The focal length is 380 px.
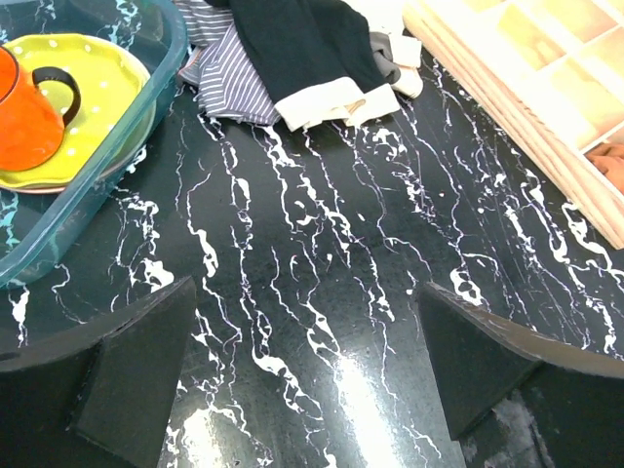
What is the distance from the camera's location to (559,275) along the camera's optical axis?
420 millimetres

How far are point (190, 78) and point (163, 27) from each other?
0.193 ft

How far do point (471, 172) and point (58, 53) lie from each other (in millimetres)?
497

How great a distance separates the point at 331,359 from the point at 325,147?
239 millimetres

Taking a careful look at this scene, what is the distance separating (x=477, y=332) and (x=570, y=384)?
3.5 centimetres

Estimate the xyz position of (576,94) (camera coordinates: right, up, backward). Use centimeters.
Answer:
(34.2, 18.6, -48.8)

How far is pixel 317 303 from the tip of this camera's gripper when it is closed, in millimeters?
238

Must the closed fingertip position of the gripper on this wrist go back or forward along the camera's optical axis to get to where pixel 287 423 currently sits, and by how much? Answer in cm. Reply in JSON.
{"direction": "forward", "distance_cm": 19.1}

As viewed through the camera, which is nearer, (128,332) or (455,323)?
(128,332)

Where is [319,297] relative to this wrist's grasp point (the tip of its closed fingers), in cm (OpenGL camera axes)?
(0.8, -4.2, -23.5)

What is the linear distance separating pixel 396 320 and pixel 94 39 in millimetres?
459

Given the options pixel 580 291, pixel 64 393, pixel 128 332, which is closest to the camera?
pixel 64 393

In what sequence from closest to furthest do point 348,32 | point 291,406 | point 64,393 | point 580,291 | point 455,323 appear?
point 64,393
point 455,323
point 291,406
point 580,291
point 348,32

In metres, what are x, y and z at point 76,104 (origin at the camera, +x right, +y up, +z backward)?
(-0.235, 0.132, -0.373)

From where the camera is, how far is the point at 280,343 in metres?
0.365

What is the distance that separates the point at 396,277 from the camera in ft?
1.313

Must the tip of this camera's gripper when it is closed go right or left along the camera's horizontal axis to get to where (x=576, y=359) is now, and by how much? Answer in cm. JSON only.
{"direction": "right", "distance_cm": 5.4}

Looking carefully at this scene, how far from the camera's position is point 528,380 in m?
0.076

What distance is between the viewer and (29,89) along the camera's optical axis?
0.330 metres

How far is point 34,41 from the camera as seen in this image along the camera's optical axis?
1.368 feet

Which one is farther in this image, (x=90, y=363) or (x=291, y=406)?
(x=291, y=406)

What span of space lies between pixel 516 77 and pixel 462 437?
0.539 metres

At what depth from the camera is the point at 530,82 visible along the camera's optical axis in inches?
19.82

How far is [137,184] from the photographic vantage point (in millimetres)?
409

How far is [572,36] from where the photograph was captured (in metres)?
0.545

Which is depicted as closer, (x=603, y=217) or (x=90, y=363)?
(x=90, y=363)

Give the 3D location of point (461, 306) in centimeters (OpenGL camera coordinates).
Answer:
(4.4, -2.0, -11.2)
